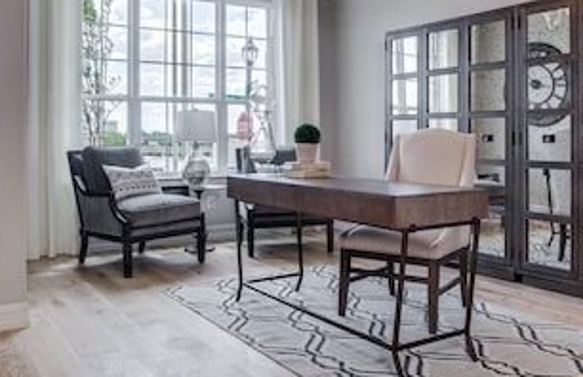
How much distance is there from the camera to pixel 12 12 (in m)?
3.08

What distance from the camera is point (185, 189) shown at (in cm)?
529

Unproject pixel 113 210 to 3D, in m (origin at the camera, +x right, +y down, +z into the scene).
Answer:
(-1.30, 0.15, 4.43)

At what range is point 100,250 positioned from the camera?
518 centimetres

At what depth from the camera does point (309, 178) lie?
3333mm

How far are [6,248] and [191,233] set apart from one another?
167 centimetres

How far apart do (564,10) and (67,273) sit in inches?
152

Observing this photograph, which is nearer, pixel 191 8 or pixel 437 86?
pixel 437 86

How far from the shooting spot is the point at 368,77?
237 inches

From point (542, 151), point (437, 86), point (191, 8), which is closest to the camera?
point (542, 151)

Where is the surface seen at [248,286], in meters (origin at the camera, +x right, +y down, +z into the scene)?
(-0.26, 0.59, 3.76)

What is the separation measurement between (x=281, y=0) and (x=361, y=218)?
13.1ft

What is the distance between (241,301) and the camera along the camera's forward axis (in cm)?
364

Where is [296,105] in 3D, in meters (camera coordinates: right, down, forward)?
(0.05, -0.87, 6.12)

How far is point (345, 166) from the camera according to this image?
20.9 ft

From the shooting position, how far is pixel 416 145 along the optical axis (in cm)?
338

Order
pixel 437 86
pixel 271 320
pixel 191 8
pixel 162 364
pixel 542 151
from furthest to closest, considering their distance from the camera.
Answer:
pixel 191 8 > pixel 437 86 > pixel 542 151 > pixel 271 320 > pixel 162 364

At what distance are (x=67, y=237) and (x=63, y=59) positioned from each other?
1.47 m

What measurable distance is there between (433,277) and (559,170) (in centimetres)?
153

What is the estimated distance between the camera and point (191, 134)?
5025 millimetres

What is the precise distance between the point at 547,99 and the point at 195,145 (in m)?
3.08

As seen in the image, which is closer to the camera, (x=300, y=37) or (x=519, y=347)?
(x=519, y=347)
